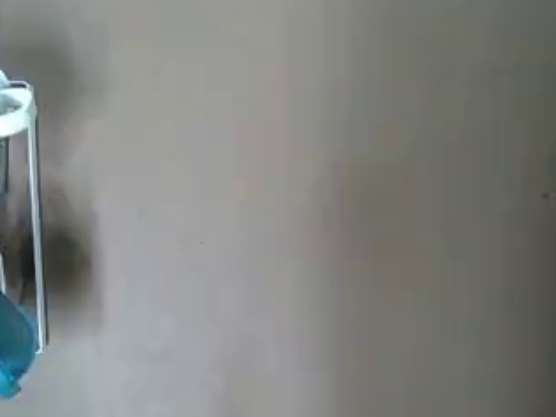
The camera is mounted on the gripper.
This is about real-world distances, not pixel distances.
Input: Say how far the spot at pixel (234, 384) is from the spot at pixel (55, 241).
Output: Roughly 20 centimeters in a straight line.
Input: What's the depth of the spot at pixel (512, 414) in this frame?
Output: Around 60 centimeters.
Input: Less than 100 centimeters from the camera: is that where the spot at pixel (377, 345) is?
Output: yes
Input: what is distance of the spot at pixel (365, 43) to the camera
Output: Approximately 59 centimeters.
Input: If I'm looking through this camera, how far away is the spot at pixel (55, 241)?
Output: Maybe 58 centimeters.
